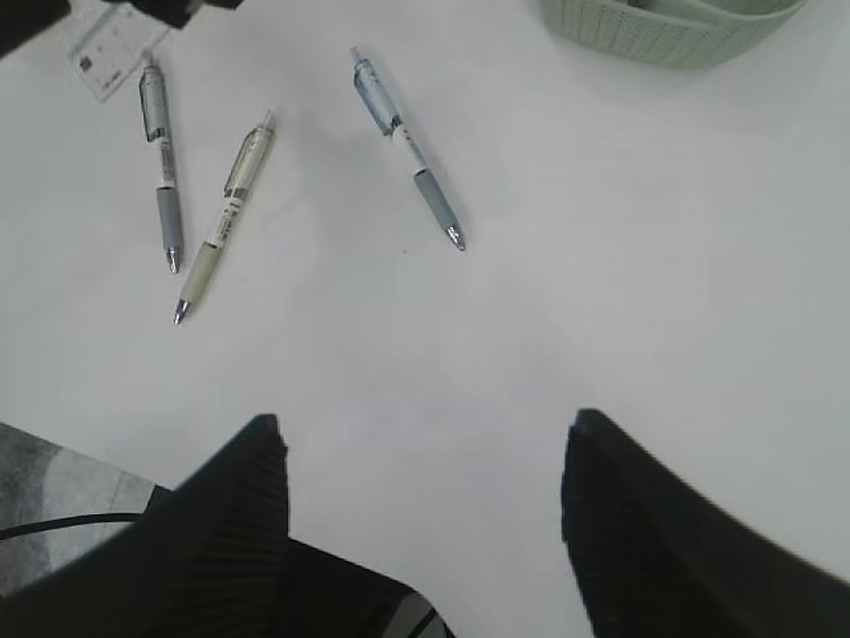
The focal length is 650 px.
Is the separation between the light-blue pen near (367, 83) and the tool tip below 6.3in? no
